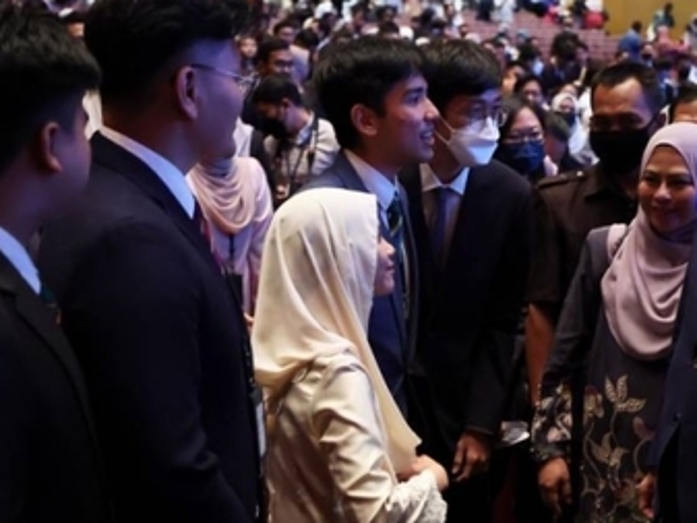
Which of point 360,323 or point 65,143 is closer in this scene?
point 65,143

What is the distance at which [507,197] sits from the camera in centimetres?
299

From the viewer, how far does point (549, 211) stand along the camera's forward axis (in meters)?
3.29

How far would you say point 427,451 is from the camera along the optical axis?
9.41 feet

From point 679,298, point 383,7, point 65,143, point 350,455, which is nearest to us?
point 65,143

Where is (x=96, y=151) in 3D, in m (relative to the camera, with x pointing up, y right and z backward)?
(0.18, -0.41, -1.81)

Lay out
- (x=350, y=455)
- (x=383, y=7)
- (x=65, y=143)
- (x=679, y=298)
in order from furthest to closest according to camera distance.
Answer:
(x=383, y=7), (x=679, y=298), (x=350, y=455), (x=65, y=143)

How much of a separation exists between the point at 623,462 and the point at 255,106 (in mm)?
3252

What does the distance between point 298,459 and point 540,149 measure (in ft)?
8.40

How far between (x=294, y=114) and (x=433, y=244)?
8.02 ft

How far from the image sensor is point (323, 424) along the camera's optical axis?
79.7 inches

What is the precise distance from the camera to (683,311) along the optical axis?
236 centimetres

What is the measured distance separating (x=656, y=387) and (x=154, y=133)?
4.32 ft

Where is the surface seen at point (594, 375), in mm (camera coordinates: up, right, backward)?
(-275, 595, -2628)

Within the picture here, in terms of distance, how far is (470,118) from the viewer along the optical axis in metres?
2.98

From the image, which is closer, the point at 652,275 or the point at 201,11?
the point at 201,11

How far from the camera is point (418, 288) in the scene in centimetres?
289

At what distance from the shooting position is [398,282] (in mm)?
2584

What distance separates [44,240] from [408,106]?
43.8 inches

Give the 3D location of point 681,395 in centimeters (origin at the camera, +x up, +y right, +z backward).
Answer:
(-28, 70, -227)

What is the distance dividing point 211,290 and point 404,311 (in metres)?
0.98

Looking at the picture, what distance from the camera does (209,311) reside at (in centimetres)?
169

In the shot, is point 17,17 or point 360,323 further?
point 360,323
